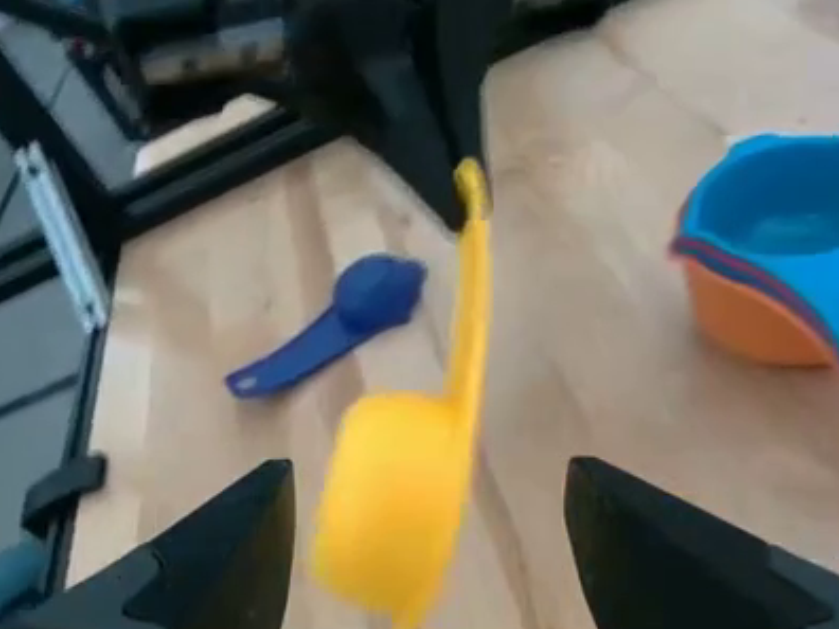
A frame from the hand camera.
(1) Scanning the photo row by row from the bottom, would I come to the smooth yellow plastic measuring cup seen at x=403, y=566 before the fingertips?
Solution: yes
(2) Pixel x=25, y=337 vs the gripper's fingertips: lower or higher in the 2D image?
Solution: higher
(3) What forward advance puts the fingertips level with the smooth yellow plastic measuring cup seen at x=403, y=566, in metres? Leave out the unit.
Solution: 0.035
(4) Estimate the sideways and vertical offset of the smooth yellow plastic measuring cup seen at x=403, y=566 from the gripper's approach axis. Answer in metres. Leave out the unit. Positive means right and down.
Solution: (-0.001, 0.042)
